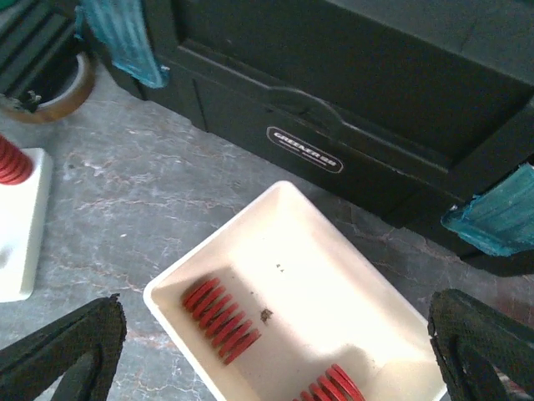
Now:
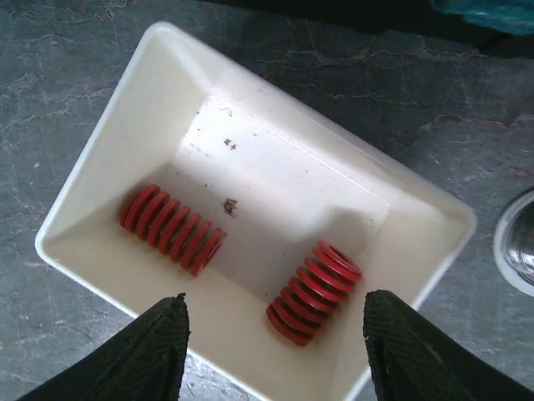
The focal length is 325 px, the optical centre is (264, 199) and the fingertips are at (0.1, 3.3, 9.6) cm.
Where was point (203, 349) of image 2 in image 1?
out of view
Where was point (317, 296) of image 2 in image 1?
out of view
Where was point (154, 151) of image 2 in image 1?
[228, 255]
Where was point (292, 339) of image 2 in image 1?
out of view
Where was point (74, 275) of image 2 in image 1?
[164, 322]
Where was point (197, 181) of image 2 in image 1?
[246, 287]
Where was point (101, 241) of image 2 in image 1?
[170, 306]
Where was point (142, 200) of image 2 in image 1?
[208, 287]
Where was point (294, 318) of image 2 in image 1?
out of view
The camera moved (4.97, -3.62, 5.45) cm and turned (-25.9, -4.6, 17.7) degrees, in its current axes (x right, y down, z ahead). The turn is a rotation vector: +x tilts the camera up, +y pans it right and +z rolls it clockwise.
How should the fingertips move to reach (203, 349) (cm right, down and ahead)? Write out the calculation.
Same point in image 1: out of view, so can't triangulate
Estimated depth ~ 13.3 cm
Right of the camera = (x - centre x) * depth / focal length = (203 - 264) * 13.3 / 325 = -2.5 cm
Down from the camera = (y - centre y) * depth / focal length = (349 - 199) * 13.3 / 325 = 6.1 cm
From the fingertips = (right, down, depth) - fingertips = (-2.5, 6.1, 13.3) - (0.1, 3.3, 9.6) = (-2.6, 2.8, 3.7) cm
If I closed now, would that point be between the fingertips? no
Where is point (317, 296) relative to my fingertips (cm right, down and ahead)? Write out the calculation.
Same point in image 1: out of view, so can't triangulate
Estimated depth ~ 16.9 cm
Right of the camera = (x - centre x) * depth / focal length = (317 - 264) * 16.9 / 325 = 2.8 cm
Down from the camera = (y - centre y) * depth / focal length = (296 - 199) * 16.9 / 325 = 5.0 cm
From the fingertips = (right, down, depth) - fingertips = (2.8, 5.0, 16.9) - (0.1, 3.3, 9.6) = (2.7, 1.7, 7.3) cm
If I closed now, would that point be between the fingertips? no
